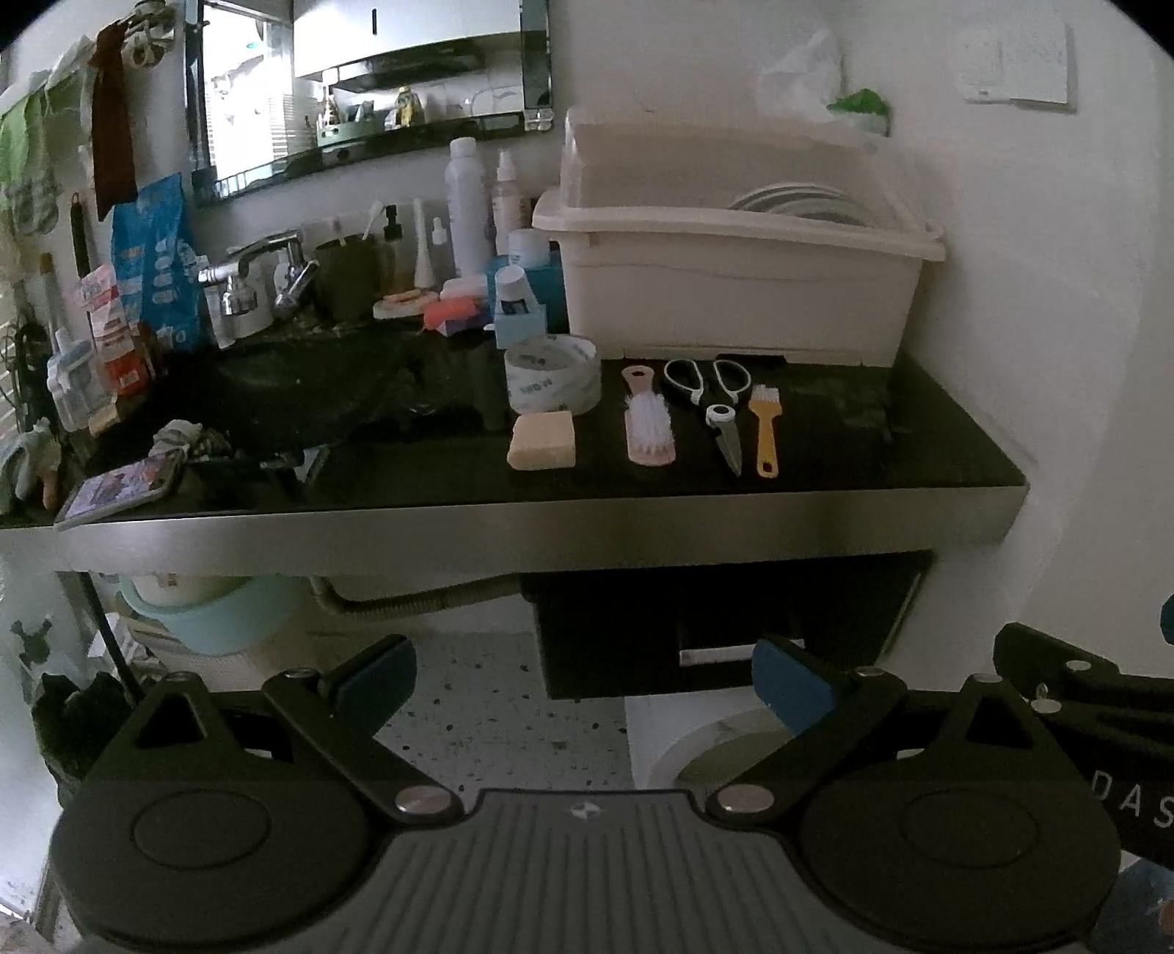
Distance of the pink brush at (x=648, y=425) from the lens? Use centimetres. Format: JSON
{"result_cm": 40.8}
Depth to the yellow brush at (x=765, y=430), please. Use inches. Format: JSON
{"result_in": 16.9}
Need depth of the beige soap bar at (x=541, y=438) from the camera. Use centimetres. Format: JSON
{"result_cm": 39.8}
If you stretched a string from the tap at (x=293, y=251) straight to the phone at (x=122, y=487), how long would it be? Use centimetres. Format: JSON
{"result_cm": 43.9}
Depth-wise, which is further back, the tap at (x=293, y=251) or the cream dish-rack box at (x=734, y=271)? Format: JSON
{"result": "tap"}
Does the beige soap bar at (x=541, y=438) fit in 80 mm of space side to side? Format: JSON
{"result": true}
